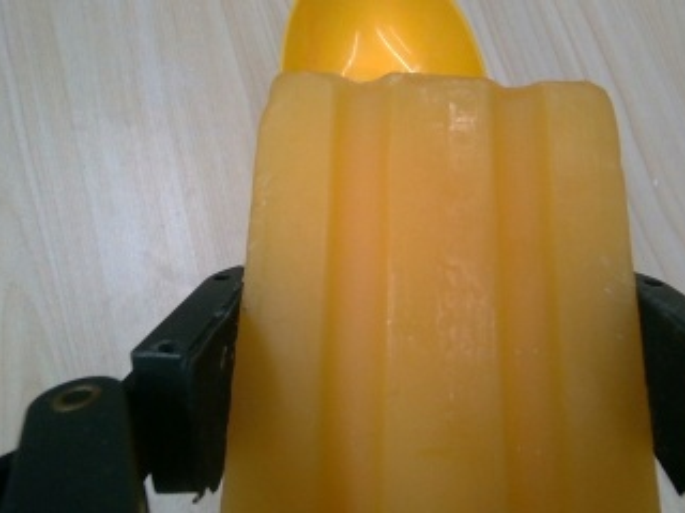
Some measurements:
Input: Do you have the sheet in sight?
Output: no
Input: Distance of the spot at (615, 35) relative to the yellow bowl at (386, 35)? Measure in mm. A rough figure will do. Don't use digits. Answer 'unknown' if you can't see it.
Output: one hundred forty-four millimetres
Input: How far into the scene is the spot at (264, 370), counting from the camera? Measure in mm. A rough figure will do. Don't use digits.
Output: seventy-seven millimetres
